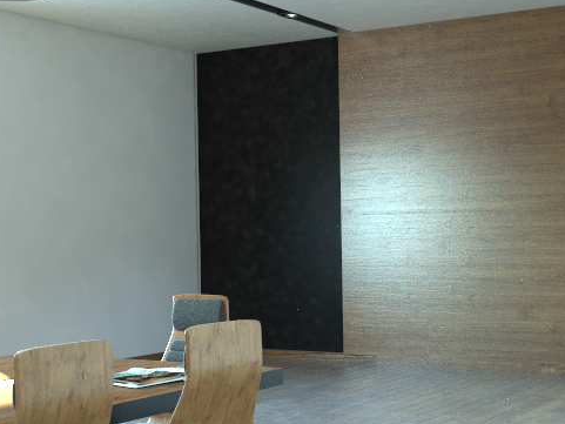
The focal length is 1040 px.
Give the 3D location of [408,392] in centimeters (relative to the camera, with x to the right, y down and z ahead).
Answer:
(114, 165, 936)

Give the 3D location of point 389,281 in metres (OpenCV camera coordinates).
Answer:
(1.18, 0.76, 11.40)

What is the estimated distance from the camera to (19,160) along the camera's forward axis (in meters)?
10.7

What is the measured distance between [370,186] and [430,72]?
55.7 inches

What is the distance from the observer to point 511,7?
34.3 feet

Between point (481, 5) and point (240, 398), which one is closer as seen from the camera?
point (240, 398)

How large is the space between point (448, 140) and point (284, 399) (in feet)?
11.5

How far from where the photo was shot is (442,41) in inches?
436

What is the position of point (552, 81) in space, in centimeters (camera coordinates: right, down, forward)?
(273, -132, 1038)

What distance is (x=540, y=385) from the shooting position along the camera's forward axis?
956cm

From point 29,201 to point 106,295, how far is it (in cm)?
148

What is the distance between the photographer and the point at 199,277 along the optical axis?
42.5ft

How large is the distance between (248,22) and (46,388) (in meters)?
8.35

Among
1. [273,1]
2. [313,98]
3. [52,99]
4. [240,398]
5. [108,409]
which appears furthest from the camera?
[313,98]

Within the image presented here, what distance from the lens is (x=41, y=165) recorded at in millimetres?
10928

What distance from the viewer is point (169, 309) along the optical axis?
41.1 ft

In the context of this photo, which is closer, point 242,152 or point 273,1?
point 273,1

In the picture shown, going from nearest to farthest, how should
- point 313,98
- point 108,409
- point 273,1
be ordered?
point 108,409 < point 273,1 < point 313,98

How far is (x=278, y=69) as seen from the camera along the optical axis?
1236cm

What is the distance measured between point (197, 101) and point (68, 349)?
9879mm

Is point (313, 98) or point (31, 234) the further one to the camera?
point (313, 98)

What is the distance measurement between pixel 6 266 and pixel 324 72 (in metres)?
4.14

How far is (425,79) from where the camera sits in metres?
11.2
